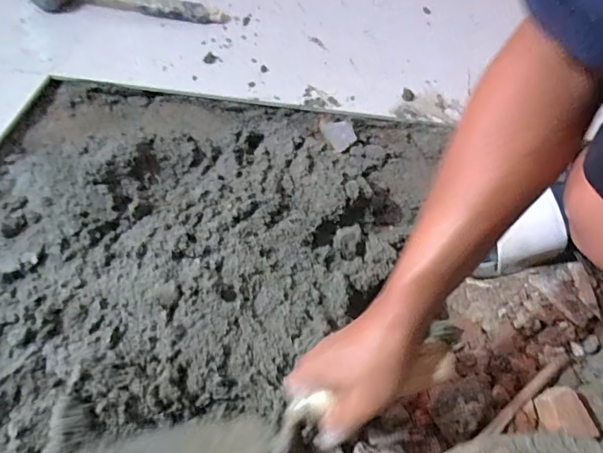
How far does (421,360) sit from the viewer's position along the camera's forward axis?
33.6 centimetres

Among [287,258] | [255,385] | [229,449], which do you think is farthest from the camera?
[287,258]

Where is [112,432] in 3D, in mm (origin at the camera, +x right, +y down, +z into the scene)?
(-157, 173, 381)

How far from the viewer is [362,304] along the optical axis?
46.5cm

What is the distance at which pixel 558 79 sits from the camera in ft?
0.84

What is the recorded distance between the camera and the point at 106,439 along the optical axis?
37.6 cm

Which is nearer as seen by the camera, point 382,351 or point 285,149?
point 382,351

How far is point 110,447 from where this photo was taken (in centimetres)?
37.1

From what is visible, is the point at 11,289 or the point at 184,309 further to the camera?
the point at 11,289

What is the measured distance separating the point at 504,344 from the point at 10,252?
559 mm

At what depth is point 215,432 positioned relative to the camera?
38.9cm

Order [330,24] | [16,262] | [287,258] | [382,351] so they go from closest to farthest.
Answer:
[382,351] → [287,258] → [16,262] → [330,24]

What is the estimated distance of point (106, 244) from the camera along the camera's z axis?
1.766 ft

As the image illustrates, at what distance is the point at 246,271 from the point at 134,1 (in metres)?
0.55

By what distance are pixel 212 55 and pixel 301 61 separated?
0.14 meters

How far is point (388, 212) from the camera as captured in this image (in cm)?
55.9

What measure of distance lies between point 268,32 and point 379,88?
21.9 cm

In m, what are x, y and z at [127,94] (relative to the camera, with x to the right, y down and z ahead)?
(-0.249, -0.189, 0.677)

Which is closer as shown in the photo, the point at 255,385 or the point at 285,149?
the point at 255,385

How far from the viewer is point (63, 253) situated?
52.5 cm

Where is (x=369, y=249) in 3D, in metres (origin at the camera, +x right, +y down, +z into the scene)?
(0.074, 0.025, 0.476)

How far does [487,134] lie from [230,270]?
282mm

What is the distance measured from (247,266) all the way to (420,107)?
13.61 inches
